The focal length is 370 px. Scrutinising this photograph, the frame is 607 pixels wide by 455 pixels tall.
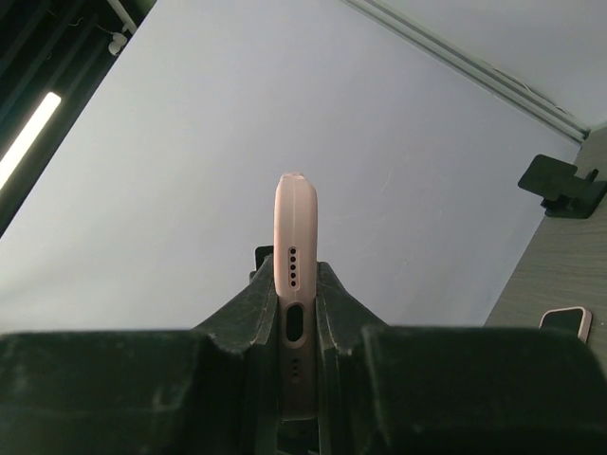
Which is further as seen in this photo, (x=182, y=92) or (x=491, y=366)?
(x=182, y=92)

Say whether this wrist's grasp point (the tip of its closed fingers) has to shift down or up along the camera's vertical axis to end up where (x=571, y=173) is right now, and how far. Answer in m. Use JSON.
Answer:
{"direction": "up", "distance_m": 0.106}

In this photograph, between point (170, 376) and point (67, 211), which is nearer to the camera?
point (170, 376)

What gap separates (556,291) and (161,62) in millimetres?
861

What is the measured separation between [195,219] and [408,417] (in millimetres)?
770

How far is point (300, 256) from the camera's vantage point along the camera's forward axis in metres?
0.101

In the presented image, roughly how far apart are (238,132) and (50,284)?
1.612ft

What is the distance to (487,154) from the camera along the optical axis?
0.802 meters

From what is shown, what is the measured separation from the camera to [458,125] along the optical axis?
80.4cm

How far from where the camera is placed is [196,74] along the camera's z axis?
789 mm

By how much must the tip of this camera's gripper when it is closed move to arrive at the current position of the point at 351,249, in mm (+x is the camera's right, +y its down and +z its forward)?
(101, 30, 634)

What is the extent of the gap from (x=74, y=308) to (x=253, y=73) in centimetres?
61.1

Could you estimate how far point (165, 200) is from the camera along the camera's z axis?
76.5 centimetres

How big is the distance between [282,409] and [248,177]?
2.306 feet

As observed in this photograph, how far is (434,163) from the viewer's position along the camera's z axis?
2.618ft

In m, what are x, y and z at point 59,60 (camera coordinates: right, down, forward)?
(-2.102, -1.429, 3.142)

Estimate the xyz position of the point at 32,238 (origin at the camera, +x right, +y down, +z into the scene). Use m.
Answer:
(-0.554, 0.023, 0.747)

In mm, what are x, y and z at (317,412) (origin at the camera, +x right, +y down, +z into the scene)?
(3, 51, 100)

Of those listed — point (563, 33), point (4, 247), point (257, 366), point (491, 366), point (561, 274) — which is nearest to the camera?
point (491, 366)

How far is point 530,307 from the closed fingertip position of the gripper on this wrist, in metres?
0.610

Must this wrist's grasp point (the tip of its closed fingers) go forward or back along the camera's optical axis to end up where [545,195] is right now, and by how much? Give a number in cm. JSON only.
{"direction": "forward", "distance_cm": 47.0}

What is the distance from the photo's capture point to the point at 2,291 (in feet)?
2.420

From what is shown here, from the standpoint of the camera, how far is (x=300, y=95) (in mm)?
795

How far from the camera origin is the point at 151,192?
0.766 meters

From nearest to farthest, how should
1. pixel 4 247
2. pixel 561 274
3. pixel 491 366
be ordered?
pixel 491 366 < pixel 561 274 < pixel 4 247

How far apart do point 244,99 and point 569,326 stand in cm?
70.0
